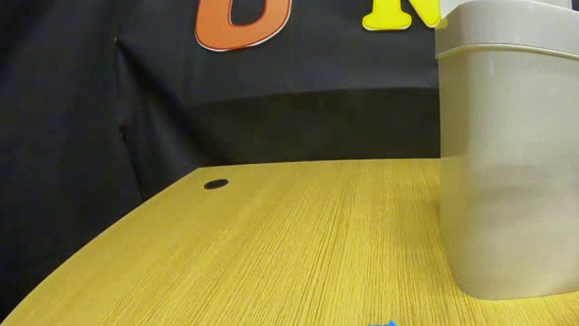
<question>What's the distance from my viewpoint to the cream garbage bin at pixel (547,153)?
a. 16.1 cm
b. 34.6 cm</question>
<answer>a. 16.1 cm</answer>
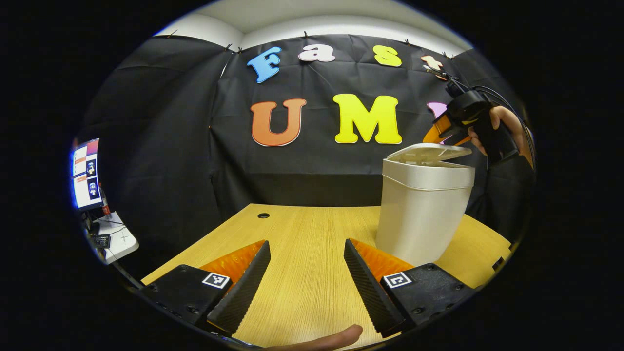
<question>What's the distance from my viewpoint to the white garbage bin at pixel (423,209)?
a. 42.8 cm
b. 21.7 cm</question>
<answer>b. 21.7 cm</answer>
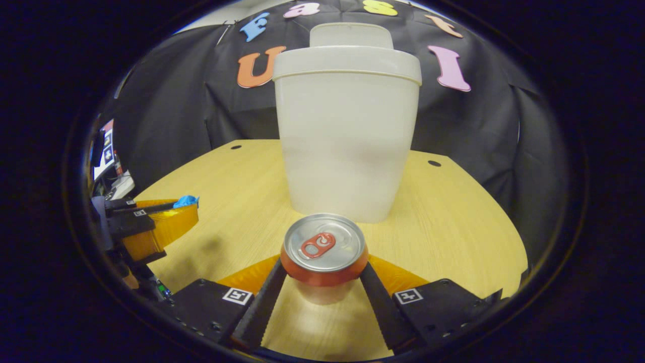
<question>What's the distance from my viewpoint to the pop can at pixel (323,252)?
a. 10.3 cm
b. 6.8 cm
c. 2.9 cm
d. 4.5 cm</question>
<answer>a. 10.3 cm</answer>
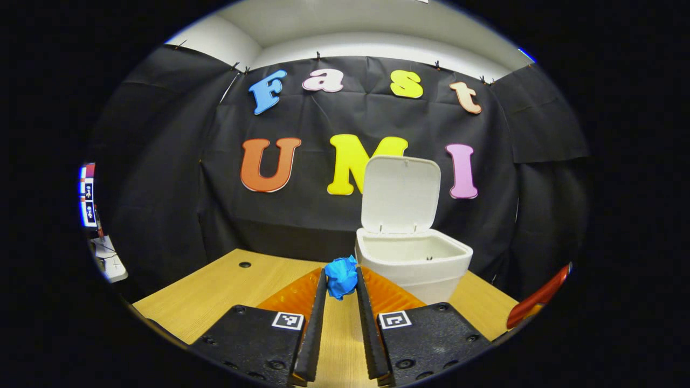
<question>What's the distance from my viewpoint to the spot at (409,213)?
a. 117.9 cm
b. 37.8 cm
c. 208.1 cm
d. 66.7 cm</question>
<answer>b. 37.8 cm</answer>
